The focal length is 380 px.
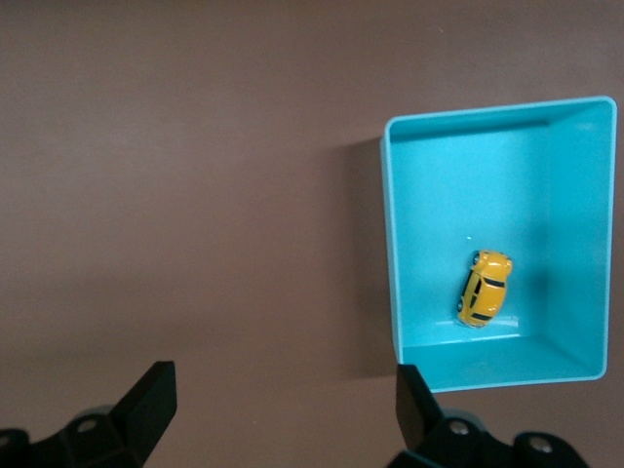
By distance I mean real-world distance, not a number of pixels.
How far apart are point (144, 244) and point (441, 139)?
1.404 ft

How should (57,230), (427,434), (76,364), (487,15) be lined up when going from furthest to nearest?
(76,364) → (57,230) → (487,15) → (427,434)

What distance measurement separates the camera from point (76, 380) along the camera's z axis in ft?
1.845

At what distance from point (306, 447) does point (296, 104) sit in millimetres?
503

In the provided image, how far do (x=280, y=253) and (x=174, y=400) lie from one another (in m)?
0.377

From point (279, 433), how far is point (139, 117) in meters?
0.498

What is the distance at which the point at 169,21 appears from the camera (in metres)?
0.475

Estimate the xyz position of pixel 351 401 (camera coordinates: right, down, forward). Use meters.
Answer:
(0.055, 0.248, 0.562)

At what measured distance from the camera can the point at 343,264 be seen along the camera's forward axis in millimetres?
527

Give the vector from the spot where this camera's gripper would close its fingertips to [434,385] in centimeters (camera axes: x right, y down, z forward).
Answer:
(16.0, 12.7, 30.4)

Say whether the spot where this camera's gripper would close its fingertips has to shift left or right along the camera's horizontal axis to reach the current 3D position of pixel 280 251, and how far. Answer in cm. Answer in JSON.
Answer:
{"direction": "left", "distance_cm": 3.7}

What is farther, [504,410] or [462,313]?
[504,410]

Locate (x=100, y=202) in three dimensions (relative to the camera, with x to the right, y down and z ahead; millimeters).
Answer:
(-294, -46, 516)

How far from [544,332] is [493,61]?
385mm

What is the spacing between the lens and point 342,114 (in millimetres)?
493

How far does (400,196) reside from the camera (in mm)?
509

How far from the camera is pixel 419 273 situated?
0.529 m

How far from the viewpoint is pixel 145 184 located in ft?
1.677

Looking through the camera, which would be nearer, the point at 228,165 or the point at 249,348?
the point at 228,165

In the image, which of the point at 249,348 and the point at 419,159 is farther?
the point at 249,348

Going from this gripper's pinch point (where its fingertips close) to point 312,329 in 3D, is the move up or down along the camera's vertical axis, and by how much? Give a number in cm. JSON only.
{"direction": "down", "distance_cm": 7.5}

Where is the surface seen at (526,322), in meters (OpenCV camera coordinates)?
(0.307, 0.126, 0.543)

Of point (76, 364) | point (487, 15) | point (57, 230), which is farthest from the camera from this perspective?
point (76, 364)

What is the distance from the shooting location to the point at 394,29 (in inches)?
18.68

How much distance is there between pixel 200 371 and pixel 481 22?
0.611 meters

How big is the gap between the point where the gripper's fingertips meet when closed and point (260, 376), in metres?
0.427

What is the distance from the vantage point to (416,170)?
503 mm
